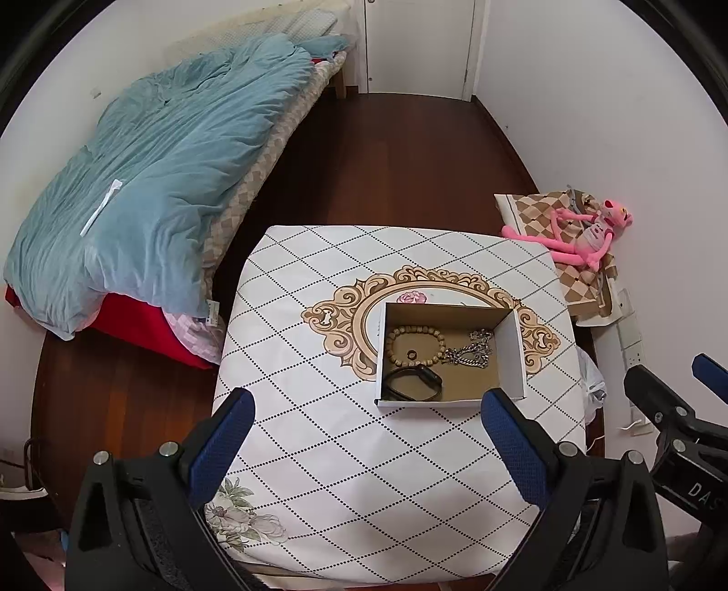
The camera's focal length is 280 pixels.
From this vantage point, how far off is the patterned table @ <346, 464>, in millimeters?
313 millimeters from the camera.

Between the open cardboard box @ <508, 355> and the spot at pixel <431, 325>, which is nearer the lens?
The open cardboard box @ <508, 355>.

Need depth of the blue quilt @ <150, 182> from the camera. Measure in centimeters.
35.5 centimeters.

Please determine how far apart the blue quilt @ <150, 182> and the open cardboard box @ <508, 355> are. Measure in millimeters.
651 millimeters

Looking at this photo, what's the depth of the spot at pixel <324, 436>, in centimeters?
That's 33.0 centimeters.

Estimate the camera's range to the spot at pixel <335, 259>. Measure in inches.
The camera is 17.9 inches from the spot at pixel <335, 259>.

